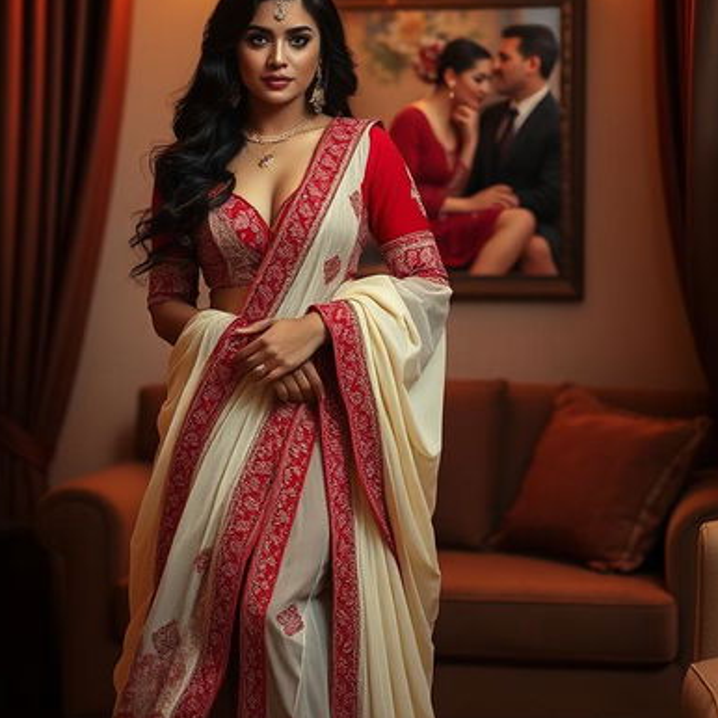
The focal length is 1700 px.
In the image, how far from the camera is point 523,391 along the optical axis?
15.1ft

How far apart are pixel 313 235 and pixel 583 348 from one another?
2097mm

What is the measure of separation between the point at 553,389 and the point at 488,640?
0.97 m

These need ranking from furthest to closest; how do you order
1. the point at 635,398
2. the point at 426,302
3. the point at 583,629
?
the point at 635,398, the point at 583,629, the point at 426,302

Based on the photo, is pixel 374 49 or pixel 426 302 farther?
pixel 374 49

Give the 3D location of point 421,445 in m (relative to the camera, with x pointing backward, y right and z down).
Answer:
(-2.87, 0.10, 0.15)

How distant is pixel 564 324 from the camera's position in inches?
190

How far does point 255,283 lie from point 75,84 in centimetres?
200

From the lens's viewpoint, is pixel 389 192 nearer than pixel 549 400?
Yes

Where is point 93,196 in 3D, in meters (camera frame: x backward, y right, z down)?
(-4.70, -0.74, -0.45)

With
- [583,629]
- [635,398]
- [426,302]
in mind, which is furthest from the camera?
[635,398]

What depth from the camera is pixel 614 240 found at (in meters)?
4.81

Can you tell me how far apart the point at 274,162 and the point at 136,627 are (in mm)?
842

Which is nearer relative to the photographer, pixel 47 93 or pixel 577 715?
pixel 577 715

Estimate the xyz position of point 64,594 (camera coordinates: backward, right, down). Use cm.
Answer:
(-395, -69, 55)

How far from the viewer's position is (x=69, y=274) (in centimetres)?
470

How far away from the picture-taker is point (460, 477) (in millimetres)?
4452

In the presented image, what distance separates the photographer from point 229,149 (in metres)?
2.98

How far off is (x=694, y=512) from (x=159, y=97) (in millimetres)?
2017

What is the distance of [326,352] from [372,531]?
31 cm

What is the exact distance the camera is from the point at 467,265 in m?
4.82

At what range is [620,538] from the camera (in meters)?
4.09

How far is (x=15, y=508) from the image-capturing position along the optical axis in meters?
4.75
